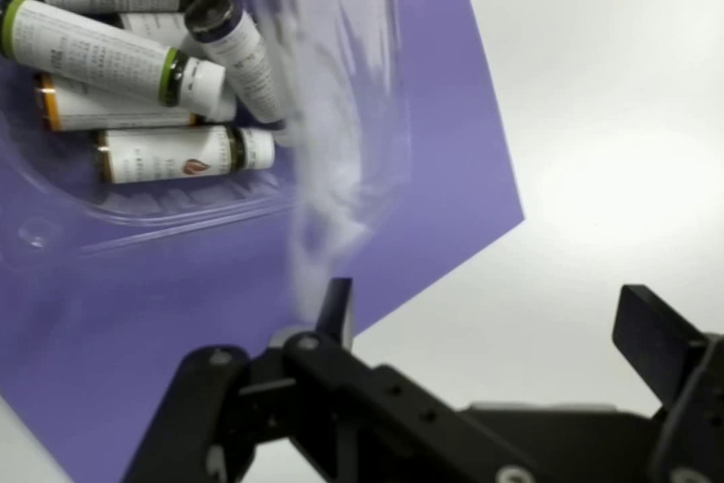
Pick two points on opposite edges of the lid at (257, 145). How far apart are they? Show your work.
True span ~ 2.0 cm
Opposite edges: (255, 129), (261, 169)
Span in pixels = sqrt((261 - 255)**2 + (169 - 129)**2) = 40 px
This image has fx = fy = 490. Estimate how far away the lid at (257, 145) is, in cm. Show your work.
Distance from the camera = focal length * true span / span in pixels = 490 * 2.0 / 40 = 24.5 cm
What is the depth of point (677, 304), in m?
0.550
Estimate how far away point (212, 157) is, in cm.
23.3
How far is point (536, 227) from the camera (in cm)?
40.4
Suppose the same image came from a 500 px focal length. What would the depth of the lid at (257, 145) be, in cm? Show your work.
Distance from the camera = focal length * true span / span in pixels = 500 * 2.0 / 40 = 25.0 cm
